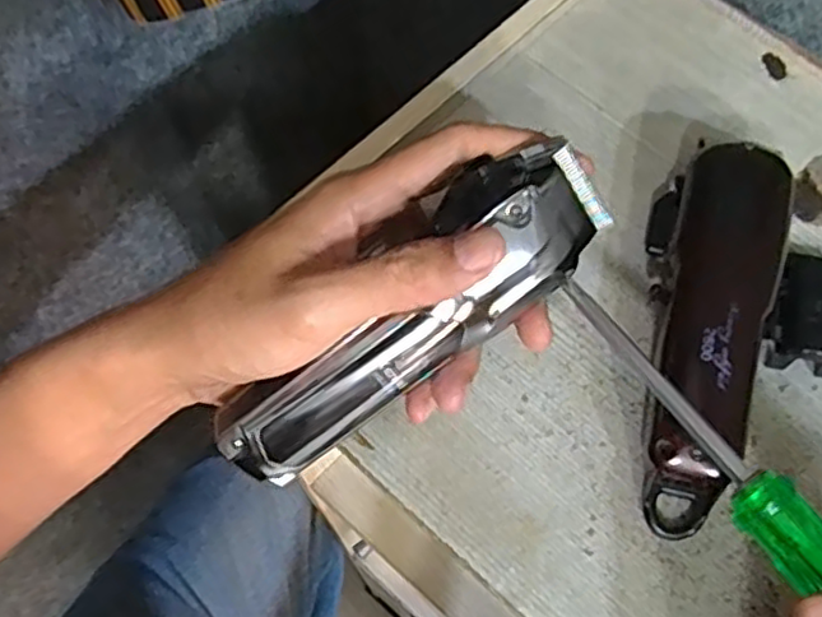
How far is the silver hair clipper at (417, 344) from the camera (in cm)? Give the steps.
Opposite edges: (254, 477), (577, 158)
Real size ≈ 17.0 cm
Size in the image = √((577 − 254)² + (477 − 158)²) = 454 px
Focal length ≈ 800 px
Distance from the camera = focal length × real size / size in the image = 800 × 17.0 / 454 = 30.0 cm
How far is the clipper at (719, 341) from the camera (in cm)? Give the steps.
Opposite edges: (731, 141), (676, 540)
Real size ≈ 16.3 cm
Size in the image = √((731 − 676)² + (540 − 141)²) = 403 px
Distance from the camera = focal length × real size / size in the image = 800 × 16.3 / 403 = 32.4 cm
